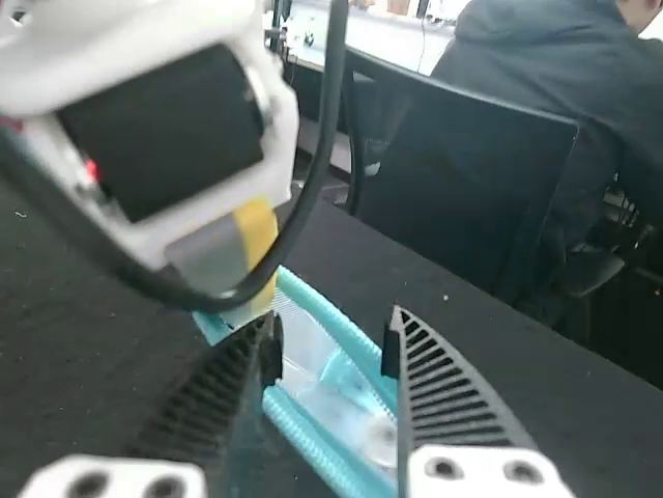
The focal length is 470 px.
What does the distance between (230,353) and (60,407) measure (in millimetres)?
227

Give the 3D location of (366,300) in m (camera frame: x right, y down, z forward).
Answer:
(0.036, 0.051, 0.413)

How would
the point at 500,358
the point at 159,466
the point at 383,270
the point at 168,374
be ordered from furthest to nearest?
the point at 383,270 > the point at 500,358 > the point at 168,374 > the point at 159,466

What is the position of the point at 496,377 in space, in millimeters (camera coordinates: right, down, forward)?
(130, 102, 357)

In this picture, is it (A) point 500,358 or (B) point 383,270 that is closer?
(A) point 500,358

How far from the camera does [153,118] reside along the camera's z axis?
0.088 m

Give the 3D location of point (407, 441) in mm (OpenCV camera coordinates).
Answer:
(14, 35, 82)

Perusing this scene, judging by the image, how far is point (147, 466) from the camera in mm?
74

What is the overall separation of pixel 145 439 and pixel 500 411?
64 mm

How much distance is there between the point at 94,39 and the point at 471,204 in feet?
2.268

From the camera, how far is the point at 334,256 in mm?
466

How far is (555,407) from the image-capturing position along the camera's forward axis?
13.41 inches

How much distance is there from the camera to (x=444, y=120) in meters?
0.687

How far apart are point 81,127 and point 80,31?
0.016 m

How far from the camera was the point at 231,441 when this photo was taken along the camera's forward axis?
82 mm

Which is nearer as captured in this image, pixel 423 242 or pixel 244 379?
pixel 244 379

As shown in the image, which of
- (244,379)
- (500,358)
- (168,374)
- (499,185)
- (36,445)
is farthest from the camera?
(499,185)

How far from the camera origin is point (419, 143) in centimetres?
73.3

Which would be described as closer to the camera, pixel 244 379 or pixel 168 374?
pixel 244 379

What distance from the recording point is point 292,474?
26.1 cm

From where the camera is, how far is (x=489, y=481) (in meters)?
0.073

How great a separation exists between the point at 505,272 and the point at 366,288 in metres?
0.376
